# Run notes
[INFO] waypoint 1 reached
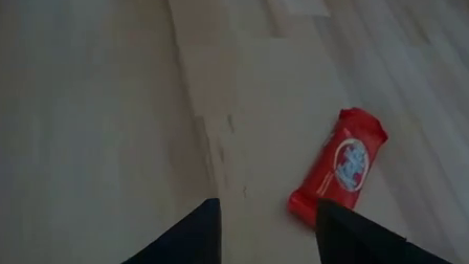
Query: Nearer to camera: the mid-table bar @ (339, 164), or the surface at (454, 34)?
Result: The mid-table bar @ (339, 164)
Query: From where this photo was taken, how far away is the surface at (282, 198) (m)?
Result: Approximately 0.186 meters
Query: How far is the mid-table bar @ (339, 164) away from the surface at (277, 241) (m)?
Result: Approximately 0.058 meters
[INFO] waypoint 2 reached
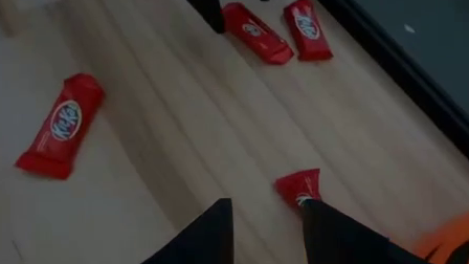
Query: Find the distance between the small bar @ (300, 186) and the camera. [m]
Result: Approximately 0.269 meters
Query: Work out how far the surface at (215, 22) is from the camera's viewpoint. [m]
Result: Approximately 0.322 meters
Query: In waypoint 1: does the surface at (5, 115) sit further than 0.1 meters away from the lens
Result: Yes
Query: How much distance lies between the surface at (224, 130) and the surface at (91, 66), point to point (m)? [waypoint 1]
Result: Approximately 0.086 meters
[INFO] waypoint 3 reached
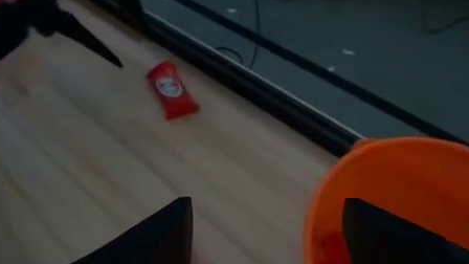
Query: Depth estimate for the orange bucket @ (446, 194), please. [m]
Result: Approximately 0.210 meters
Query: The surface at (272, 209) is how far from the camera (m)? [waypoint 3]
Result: Approximately 0.290 meters
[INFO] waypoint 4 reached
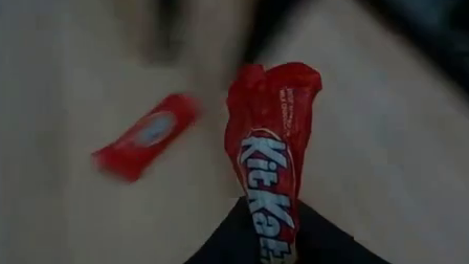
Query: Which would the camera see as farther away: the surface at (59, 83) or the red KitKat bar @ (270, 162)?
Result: The surface at (59, 83)
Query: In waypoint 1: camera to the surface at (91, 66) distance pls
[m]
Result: Approximately 0.202 meters
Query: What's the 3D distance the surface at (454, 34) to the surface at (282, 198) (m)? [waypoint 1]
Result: Approximately 0.265 meters
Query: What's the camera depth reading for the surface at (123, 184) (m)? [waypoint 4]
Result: Approximately 0.242 meters
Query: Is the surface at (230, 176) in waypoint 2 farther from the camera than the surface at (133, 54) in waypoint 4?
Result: No
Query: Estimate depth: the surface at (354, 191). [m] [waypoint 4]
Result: Approximately 0.256 meters
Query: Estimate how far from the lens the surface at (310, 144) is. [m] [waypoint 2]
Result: Approximately 0.307 meters
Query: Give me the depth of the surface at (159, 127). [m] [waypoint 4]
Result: Approximately 0.272 meters
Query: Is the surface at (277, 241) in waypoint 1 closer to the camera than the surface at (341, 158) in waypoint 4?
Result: Yes
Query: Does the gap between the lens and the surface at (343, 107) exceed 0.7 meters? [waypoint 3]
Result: Yes
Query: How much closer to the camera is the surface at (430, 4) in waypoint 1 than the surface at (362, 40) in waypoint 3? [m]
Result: 1.472 meters
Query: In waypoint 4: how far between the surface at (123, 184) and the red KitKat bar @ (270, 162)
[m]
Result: Approximately 0.180 meters
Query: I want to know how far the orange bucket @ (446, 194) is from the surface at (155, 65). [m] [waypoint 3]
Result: Approximately 0.329 meters
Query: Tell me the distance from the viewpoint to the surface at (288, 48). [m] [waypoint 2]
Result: Approximately 0.351 meters
